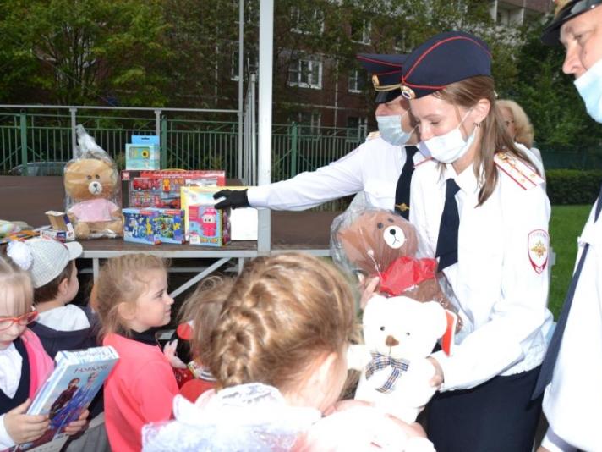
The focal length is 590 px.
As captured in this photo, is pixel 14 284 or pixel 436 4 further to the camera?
pixel 436 4

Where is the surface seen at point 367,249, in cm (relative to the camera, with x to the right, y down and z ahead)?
(22, 8, 191)

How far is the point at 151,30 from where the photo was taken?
17627 millimetres

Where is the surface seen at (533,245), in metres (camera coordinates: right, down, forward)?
(0.66, 0.06, 1.65)

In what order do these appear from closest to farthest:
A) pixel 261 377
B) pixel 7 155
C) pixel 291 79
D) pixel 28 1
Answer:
pixel 261 377 → pixel 7 155 → pixel 28 1 → pixel 291 79

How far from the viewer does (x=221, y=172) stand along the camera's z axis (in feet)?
12.5

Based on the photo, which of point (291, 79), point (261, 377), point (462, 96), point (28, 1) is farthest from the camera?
point (291, 79)

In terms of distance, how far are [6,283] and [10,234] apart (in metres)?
1.32

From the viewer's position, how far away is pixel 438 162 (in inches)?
80.1

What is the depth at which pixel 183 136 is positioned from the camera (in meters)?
15.5

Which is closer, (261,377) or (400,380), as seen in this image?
(261,377)

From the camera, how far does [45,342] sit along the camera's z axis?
2.36 meters

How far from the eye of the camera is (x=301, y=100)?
21.7 m

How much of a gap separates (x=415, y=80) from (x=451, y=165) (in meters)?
0.32

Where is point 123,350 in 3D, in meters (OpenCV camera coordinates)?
(-0.64, 0.45, 2.13)

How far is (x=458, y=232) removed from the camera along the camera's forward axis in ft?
6.04

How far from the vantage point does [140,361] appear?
6.83ft

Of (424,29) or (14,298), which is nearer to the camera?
(14,298)

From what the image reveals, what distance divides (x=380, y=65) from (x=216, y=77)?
1815cm

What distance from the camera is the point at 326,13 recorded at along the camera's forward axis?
20.1m

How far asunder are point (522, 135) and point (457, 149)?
5.91ft

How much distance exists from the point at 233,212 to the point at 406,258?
200cm

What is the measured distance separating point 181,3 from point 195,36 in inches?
47.5
